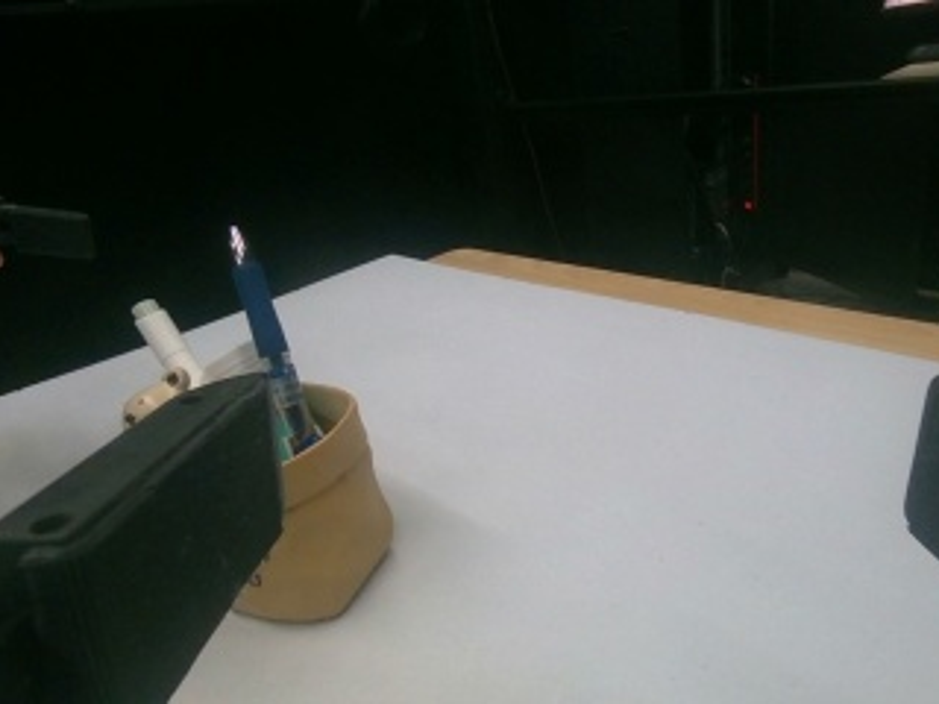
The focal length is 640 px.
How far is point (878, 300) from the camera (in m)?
1.803
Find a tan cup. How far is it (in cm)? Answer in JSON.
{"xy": [330, 550], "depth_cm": 24.9}
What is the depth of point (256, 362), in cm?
26.4
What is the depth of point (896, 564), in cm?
24.3
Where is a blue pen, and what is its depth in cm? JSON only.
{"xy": [291, 412], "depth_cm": 26.0}
